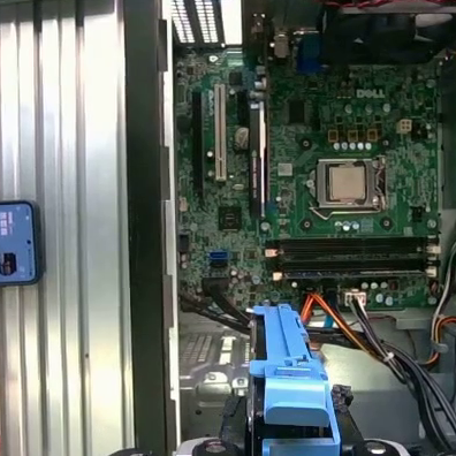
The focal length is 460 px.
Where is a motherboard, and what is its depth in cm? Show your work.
Pixel: (309, 187)
Edges: (304, 290), (308, 72)
Apparent span = √((308 - 304)² + (290 - 72)²) = 218 px
Actual span ≈ 20.1 cm
Depth = focal length · actual span / apparent span = 460 · 20.1 / 218 = 42.4 cm
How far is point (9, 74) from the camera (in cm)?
42.9
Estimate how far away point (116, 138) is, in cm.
43.2
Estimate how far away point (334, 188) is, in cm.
41.8
